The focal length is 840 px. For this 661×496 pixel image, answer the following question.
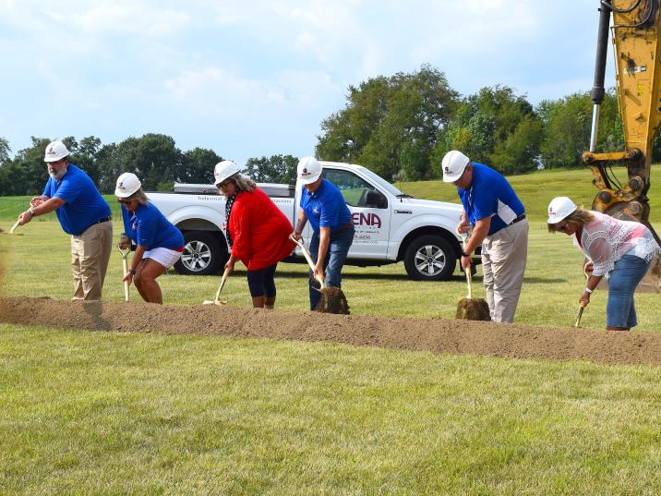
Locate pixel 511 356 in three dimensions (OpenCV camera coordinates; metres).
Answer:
(1.51, 0.90, 7.04)

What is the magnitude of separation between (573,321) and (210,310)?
434 cm

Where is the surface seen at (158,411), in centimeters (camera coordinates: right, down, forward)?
(-105, 99, 510)

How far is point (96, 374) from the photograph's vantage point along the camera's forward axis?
6150 millimetres

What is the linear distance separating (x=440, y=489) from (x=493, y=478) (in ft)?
1.04

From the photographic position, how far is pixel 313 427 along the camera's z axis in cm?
482

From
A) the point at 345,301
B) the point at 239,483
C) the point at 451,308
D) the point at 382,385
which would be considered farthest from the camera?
the point at 451,308

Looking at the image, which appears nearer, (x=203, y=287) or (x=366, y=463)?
(x=366, y=463)

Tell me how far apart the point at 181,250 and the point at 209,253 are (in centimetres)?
596

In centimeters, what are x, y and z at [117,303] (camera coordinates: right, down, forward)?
(-219, 57, 861)

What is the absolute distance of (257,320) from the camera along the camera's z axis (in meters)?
8.08

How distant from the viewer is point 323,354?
23.0 ft

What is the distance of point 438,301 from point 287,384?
5987 mm

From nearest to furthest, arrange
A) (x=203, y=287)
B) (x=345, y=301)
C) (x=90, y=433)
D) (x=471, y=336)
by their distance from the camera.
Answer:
1. (x=90, y=433)
2. (x=471, y=336)
3. (x=345, y=301)
4. (x=203, y=287)

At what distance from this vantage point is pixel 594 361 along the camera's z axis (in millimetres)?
6892

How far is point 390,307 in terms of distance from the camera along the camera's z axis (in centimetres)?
1096

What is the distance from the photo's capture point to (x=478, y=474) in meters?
4.10

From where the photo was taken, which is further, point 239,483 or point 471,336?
point 471,336

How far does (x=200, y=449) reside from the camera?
174 inches

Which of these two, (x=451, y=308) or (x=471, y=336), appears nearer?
(x=471, y=336)

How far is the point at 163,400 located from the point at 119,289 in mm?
7683

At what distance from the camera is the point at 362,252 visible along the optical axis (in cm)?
1481

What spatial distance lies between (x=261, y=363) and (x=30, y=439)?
2.38 meters
